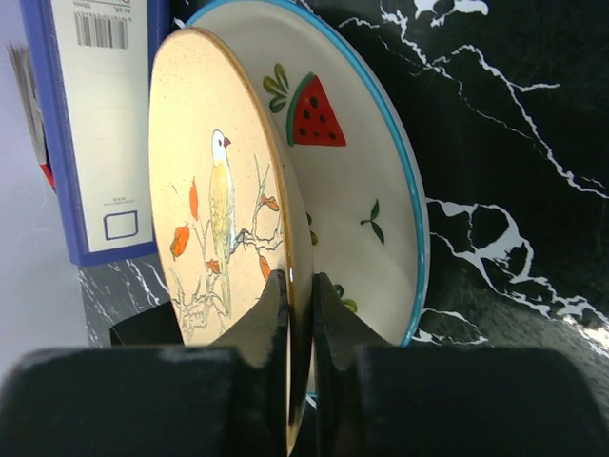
What is the distance between the camera and the spot at (117, 198)? I need it in centimeters. -> 27.1cm.
The spot at (272, 209) is how far from the spot at (121, 61)? I need it in centimeters. -> 15.5cm.
Give an estimate of the distance between the spot at (500, 137) and the spot at (549, 56). I need it in centimeters. -> 2.6cm.
Find out if the spot at (500, 137) is farther than 23cm from the camera
Reply YES or NO. -> NO.
Guess how far the spot at (121, 61) is from the lens. I need it in centimeters. -> 22.2cm.
What's the depth of the spot at (546, 332) in this frame? I need it in centimeters. -> 12.9cm.
In this picture, how far from the camera is the spot at (549, 56)? I need it in centimeters. -> 10.7cm.
